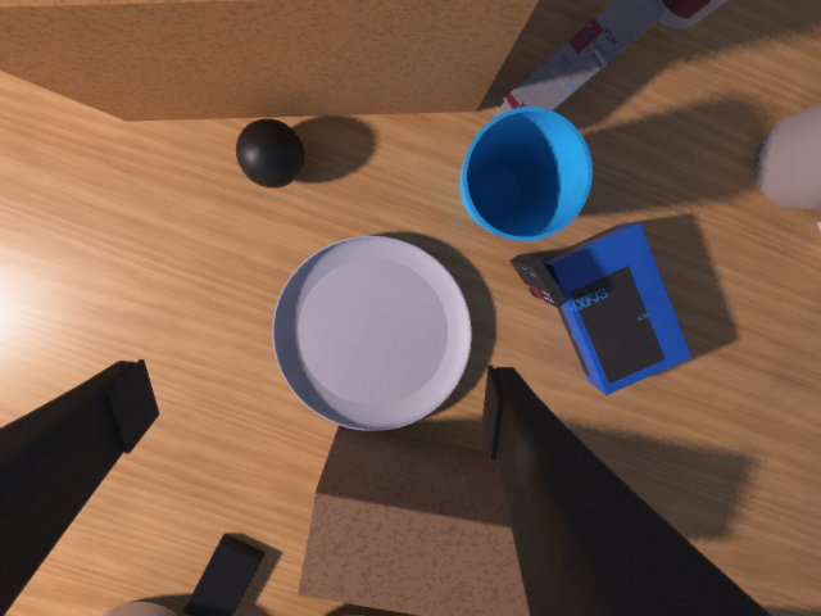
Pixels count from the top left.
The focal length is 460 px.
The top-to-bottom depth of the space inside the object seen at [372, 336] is 1.1 centimeters.
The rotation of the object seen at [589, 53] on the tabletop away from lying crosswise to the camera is 41 degrees.
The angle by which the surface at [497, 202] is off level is 0 degrees.
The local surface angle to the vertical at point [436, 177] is 90 degrees.
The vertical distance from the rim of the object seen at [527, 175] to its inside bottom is 9.6 centimeters.
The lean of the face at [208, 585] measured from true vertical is 90 degrees.
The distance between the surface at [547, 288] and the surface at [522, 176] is 8.7 centimeters.
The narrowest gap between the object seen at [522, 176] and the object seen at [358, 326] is 3.9 centimeters.
